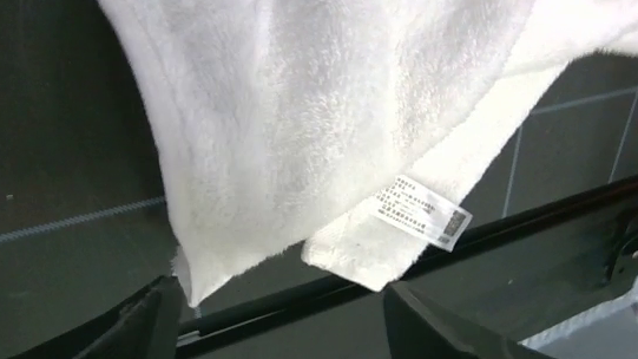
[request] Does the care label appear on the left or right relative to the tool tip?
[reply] The care label? right.
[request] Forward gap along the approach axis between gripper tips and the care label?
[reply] 8.7 centimeters from the fingertips.
